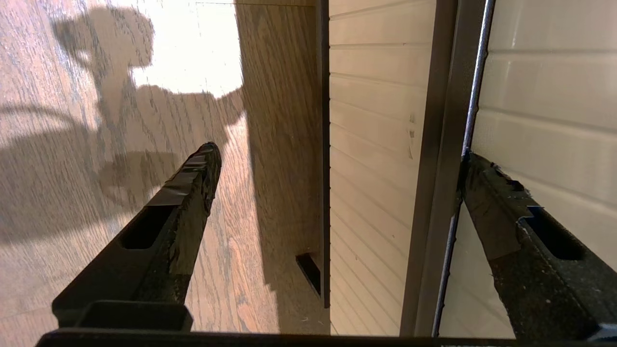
> Looking at this photo, what's the depth of the handle strip at (446,144), in centimeters? Just the number.
13.2
> I want to know how far the spot at pixel (86,204) is from the camera. Measure in centimeters. Just the number.
32.8
> depth of the spot at pixel (499,58)
Measure in centimeters. Just the number.
11.3
> distance from camera to the spot at pixel (196,43), in centimeters? Just the number.
31.3
